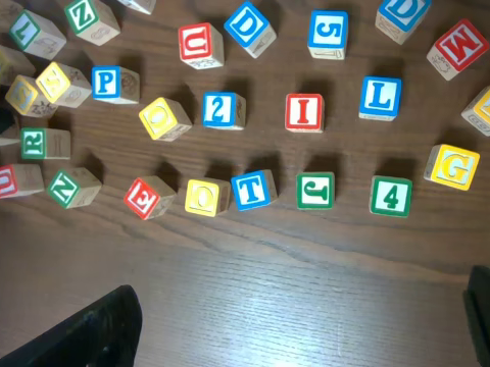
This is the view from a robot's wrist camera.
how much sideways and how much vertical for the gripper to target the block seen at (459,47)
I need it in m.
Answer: 0.127m right / 0.061m up
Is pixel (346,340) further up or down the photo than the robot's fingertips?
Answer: down
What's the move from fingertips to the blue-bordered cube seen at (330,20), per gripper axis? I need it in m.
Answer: 0.030m right / 0.079m up / 0.226m forward
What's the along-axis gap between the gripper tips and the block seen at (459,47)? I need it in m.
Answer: 0.201m
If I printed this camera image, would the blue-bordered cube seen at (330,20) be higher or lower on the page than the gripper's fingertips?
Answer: higher
